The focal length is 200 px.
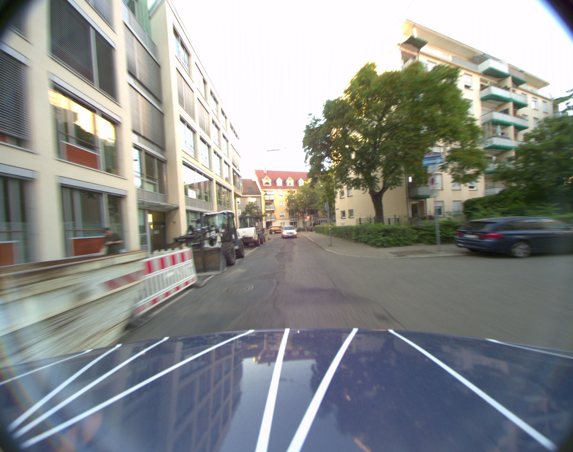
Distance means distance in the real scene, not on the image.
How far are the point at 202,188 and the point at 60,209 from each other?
434 inches

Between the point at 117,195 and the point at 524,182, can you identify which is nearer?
the point at 117,195

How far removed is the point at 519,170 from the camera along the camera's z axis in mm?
13243

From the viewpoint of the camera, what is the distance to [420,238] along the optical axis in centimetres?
1128

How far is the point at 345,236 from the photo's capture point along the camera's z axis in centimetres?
1701

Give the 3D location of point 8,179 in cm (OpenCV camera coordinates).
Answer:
(-711, -125, 513)

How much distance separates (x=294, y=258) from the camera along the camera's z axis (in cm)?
1066

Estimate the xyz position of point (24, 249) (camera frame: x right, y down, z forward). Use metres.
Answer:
(-7.27, 0.58, 5.55)

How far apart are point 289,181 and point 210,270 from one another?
5450 centimetres

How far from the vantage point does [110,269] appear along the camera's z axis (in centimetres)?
269

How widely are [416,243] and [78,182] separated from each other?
15.6 metres

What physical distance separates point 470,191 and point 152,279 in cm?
2945

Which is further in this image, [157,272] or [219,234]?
[219,234]

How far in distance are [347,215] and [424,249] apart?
16578mm

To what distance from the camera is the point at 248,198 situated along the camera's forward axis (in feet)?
172

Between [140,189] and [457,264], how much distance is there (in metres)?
15.5

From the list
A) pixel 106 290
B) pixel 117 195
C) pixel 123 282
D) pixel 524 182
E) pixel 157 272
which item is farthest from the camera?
pixel 524 182

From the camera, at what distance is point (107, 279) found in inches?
101

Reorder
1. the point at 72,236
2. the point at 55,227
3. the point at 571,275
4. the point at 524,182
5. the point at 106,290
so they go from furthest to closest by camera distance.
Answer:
the point at 524,182
the point at 72,236
the point at 55,227
the point at 571,275
the point at 106,290

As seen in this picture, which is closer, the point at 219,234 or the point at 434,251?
the point at 219,234

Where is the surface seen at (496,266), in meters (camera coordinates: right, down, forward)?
(6.88, 1.27, 6.61)

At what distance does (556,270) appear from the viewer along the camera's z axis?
5.69 meters

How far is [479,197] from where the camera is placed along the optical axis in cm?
2073
